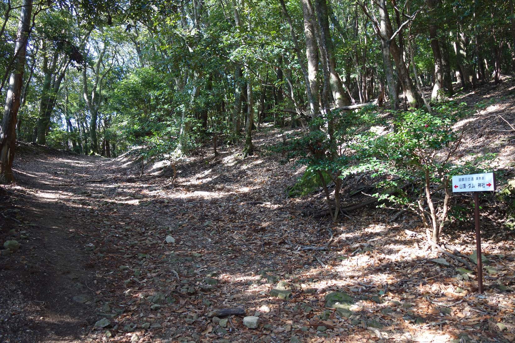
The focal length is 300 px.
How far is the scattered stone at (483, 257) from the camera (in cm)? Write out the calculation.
Edge pixels: (468, 257), (486, 257)
Real span: about 27.6 cm
Apparent span = 486 - 468 = 18 px
Depth = focal length * real span / apparent span = 300 * 27.6 / 18 = 460.0 cm
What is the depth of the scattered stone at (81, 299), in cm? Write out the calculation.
Edge pixels: (72, 299), (90, 297)
Real span: about 24.3 cm
Apparent span = sqrt((90 - 72)^2 + (299 - 297)^2) = 18 px
Depth = focal length * real span / apparent span = 300 * 24.3 / 18 = 405.0 cm
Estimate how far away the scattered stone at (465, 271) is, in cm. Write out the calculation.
Edge pixels: (455, 268), (472, 273)
Real span: about 25.5 cm
Apparent span = sqrt((472 - 455)^2 + (273 - 268)^2) = 18 px
Depth = focal length * real span / apparent span = 300 * 25.5 / 18 = 425.0 cm
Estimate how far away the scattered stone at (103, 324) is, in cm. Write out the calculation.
Edge pixels: (94, 328), (109, 320)
Real span: about 20.1 cm
Apparent span = sqrt((109 - 94)^2 + (328 - 320)^2) = 17 px
Depth = focal length * real span / apparent span = 300 * 20.1 / 17 = 354.7 cm
